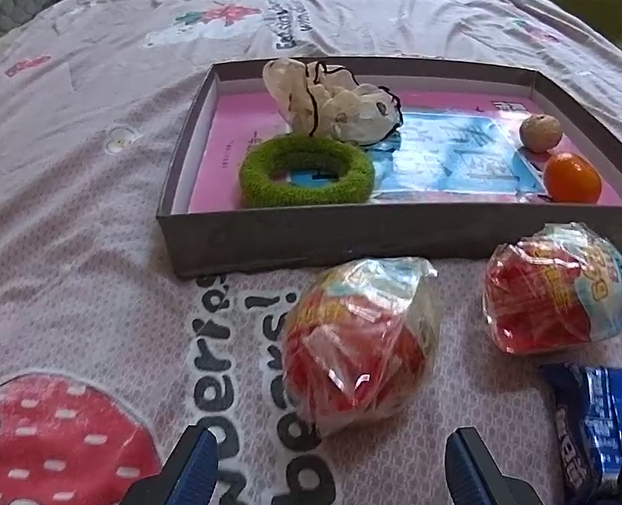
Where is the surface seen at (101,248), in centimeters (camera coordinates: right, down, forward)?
(-11.7, -0.5, 24.3)

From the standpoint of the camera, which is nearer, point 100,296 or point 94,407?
point 94,407

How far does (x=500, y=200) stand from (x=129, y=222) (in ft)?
0.735

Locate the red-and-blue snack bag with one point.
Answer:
[559,288]

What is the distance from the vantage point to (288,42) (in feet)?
1.625

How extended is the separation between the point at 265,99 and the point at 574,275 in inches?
11.73

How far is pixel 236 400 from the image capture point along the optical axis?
0.173 m

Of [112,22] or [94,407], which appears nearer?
[94,407]

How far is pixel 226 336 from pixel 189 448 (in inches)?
3.81

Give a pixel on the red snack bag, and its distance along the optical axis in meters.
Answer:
[359, 349], 0.132 meters

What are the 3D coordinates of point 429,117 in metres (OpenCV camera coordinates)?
(0.093, -0.111, 0.358)

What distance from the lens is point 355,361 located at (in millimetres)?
130

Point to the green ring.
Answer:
[307, 171]

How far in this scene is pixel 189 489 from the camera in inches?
3.64

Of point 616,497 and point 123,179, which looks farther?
point 123,179

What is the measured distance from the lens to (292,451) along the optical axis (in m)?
0.155

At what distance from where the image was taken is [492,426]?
15.9 cm

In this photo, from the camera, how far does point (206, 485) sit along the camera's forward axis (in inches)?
4.17

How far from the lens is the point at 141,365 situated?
186mm

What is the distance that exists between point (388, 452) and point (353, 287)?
0.201 feet

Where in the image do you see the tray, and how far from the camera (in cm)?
(419, 243), 23.0 cm
